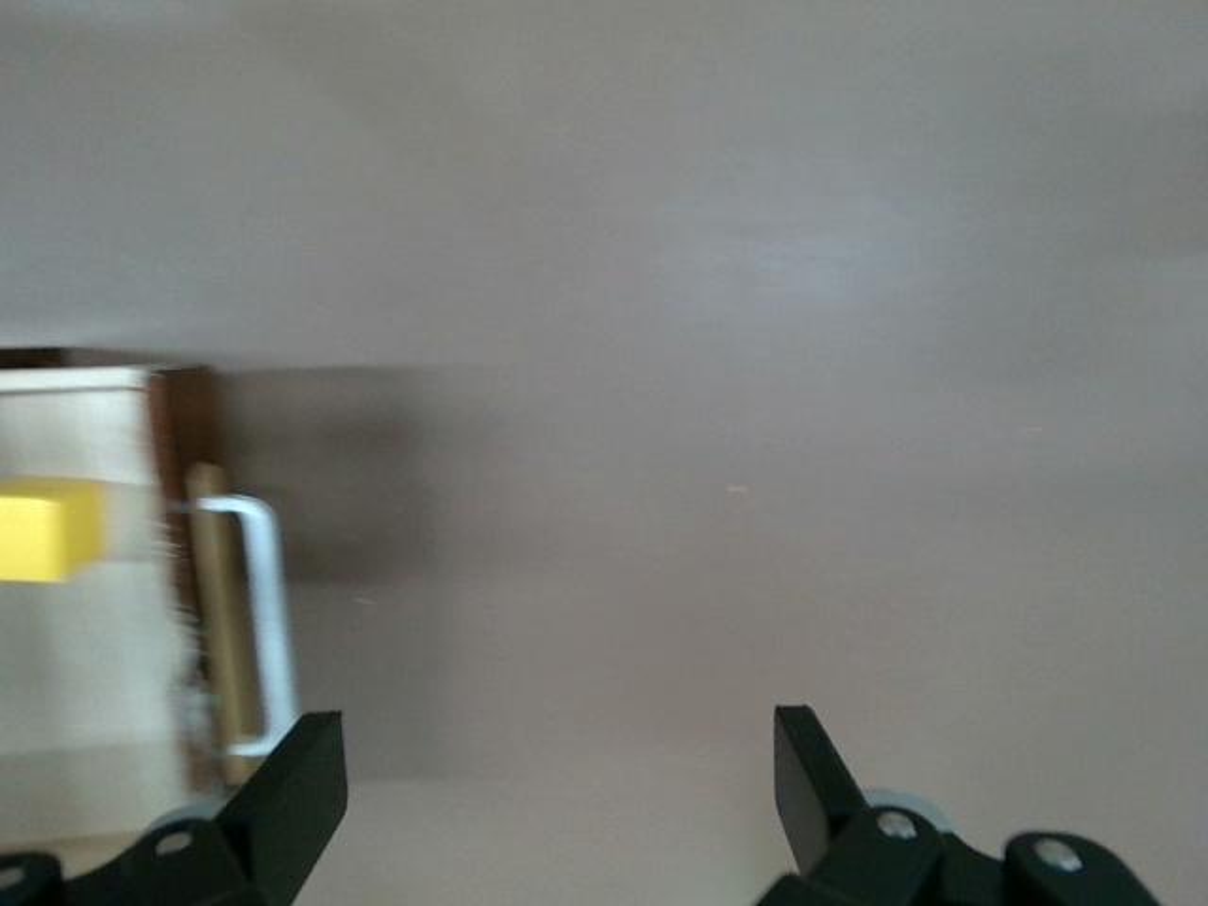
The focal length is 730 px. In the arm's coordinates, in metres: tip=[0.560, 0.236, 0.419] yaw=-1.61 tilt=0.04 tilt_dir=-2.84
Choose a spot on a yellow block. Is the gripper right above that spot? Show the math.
Yellow block: pixel (51, 518)
Where the gripper would land: (581, 448)
Gap right in the picture ≈ -0.320 m
Gap up in the picture ≈ -0.018 m
Picture right, in the arm's axes = (cos(yaw), sin(yaw)) = (cos(-1.61), sin(-1.61)) = (-0.039, -0.999)
Picture up, in the arm's axes = (-sin(yaw), cos(yaw)) = (0.999, -0.039)
Move = gap right × picture right + gap up × picture up = -0.320 × (-0.039, -0.999) + (-0.018) × (0.999, -0.039) = (-0.006, 0.320) m
Goal = tip + move = (0.560, 0.236) + (-0.006, 0.320) = (0.554, 0.556) m
Distance to move = √((-0.006)² + 0.320²) = 0.320 m
Lined up (within 0.02 m)? 0.320 ≥ 0.02, so no
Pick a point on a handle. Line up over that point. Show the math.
Handle: pixel (261, 538)
Where the gripper would land: (581, 448)
Gap right in the picture ≈ -0.191 m
Gap up in the picture ≈ -0.031 m
Picture right, in the arm's axes = (cos(yaw), sin(yaw)) = (cos(-1.61), sin(-1.61)) = (-0.039, -0.999)
Picture up, in the arm's axes = (-sin(yaw), cos(yaw)) = (0.999, -0.039)
Move = gap right × picture right + gap up × picture up = -0.191 × (-0.039, -0.999) + (-0.031) × (0.999, -0.039) = (-0.024, 0.192) m
Goal = tip + move = (0.560, 0.236) + (-0.024, 0.192) = (0.536, 0.428) m
Distance to move = √((-0.024)² + 0.192²) = 0.193 m
Lined up before moving (within 0.02 m)? 0.193 ≥ 0.02, so no
